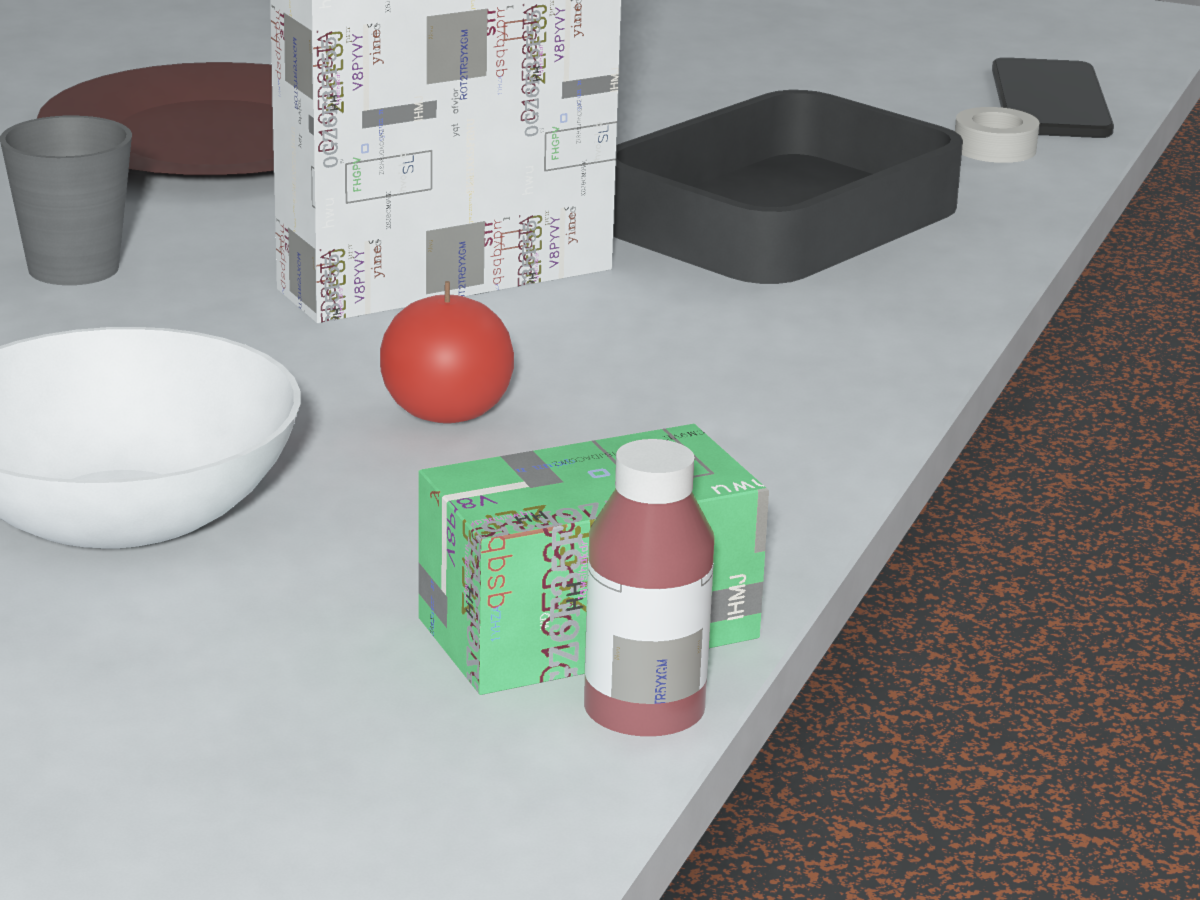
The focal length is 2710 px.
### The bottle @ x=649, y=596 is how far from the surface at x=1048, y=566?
Around 5.3 feet, point to point.

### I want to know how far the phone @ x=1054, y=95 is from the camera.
Maybe 5.9 feet.

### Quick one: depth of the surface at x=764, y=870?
I'd say 7.0 feet.

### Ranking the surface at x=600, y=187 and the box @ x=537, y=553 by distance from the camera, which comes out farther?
The surface at x=600, y=187.

